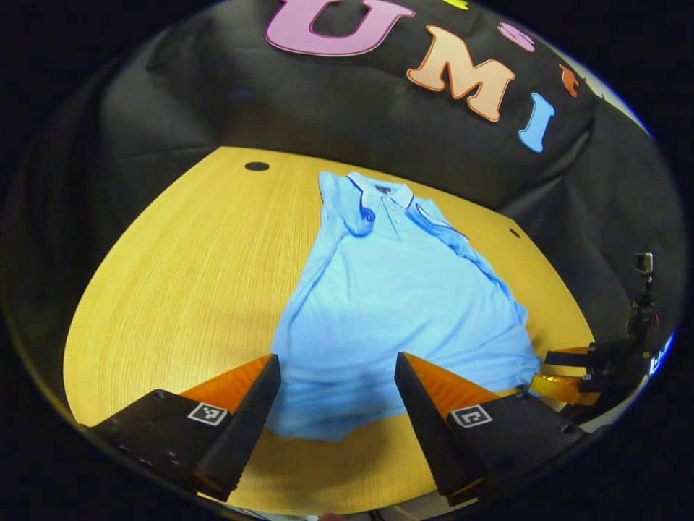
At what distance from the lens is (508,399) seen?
0.207 feet

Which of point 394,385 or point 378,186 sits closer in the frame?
point 394,385

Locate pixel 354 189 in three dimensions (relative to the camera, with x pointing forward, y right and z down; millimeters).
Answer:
(439, 15, -159)

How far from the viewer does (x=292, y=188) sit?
15.56 inches

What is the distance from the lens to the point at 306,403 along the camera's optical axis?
150 mm

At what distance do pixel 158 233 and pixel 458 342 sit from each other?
40.8 centimetres

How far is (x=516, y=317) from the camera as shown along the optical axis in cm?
29.0

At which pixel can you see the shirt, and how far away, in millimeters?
(379, 305), 252 millimeters

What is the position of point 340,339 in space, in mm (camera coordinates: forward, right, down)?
(205, -6, 83)

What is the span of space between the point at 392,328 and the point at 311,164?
0.462 meters

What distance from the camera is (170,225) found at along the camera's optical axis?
9.60 inches

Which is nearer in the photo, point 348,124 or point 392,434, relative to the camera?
point 392,434

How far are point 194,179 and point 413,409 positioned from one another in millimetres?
488

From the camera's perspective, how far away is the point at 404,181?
595 mm

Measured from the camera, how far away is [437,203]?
0.552 meters

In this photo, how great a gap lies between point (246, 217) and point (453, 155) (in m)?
0.588

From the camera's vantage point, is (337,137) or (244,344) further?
(337,137)

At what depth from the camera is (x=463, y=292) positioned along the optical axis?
30.5 cm
